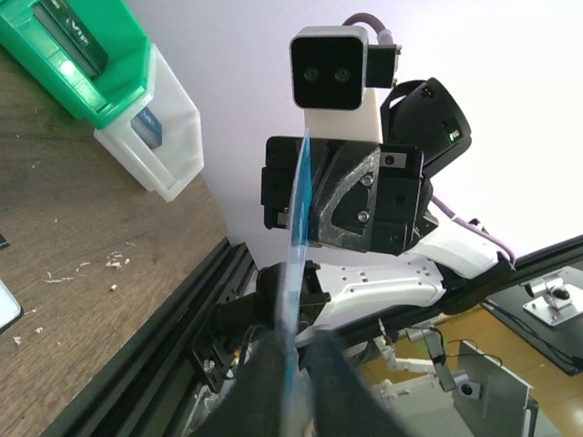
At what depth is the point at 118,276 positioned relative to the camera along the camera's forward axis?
0.34 metres

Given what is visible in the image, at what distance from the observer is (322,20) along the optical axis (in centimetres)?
69.9

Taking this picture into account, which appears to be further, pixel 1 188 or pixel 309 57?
pixel 1 188

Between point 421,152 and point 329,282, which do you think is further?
point 329,282

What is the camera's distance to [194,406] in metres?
0.37

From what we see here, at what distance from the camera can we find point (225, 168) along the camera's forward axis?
75.9 cm

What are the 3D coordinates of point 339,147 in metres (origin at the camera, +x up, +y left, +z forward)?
(0.044, -0.026, 0.209)

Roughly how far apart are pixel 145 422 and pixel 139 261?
0.529ft

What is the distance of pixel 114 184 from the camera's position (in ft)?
1.32

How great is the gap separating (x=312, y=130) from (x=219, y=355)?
32.8cm

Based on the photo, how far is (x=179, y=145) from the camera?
0.51m

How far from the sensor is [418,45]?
0.68m

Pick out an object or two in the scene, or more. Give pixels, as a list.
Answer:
- card (300,228)

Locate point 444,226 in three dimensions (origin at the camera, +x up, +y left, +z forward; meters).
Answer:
(-0.005, -0.168, 0.399)

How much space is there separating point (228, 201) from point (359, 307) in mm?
406

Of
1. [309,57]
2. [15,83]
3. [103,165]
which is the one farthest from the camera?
[103,165]

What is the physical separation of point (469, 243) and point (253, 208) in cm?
46.0

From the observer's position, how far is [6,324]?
210 millimetres
